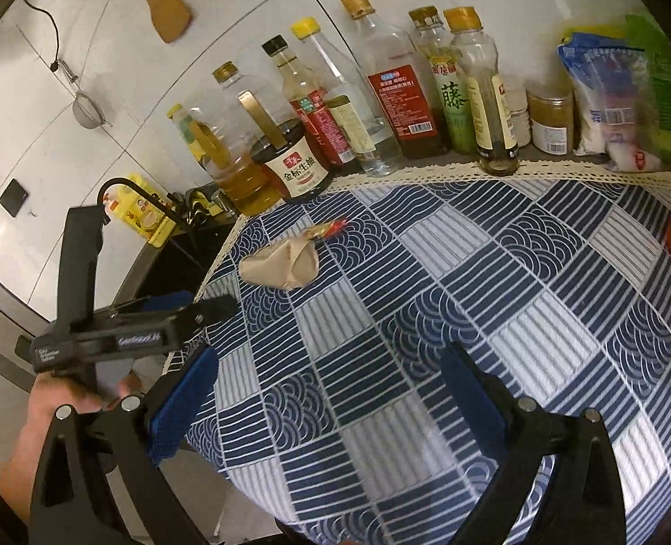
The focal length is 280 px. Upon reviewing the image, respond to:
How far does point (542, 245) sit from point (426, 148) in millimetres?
212

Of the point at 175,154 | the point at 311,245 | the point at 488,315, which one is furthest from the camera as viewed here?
the point at 175,154

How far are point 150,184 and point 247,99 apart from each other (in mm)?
636

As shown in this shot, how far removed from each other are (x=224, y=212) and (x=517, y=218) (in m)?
0.549

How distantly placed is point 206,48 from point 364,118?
1.055 ft

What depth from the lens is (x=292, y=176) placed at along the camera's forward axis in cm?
39.5

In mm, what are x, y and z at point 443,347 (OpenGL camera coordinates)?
(91, -63, -213)

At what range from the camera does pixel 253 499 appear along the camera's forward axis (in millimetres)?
200

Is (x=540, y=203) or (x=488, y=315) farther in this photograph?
(x=540, y=203)

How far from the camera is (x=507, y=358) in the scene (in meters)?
0.179

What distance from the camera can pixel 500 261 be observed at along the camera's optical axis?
0.225 m

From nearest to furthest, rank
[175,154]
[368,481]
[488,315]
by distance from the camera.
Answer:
[368,481] < [488,315] < [175,154]

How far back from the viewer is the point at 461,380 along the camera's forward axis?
0.093m

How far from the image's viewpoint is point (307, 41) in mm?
243

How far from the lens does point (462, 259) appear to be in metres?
0.248

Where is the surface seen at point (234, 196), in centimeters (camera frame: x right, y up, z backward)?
(-18.3, 13.9, -46.7)

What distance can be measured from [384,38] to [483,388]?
13.67 inches

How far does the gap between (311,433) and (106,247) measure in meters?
0.844

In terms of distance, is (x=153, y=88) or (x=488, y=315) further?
(x=153, y=88)

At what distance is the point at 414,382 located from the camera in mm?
209

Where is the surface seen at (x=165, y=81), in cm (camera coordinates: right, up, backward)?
(-35.4, 40.4, -39.4)

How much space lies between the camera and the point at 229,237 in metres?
0.502

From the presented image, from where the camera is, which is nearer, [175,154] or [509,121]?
[509,121]
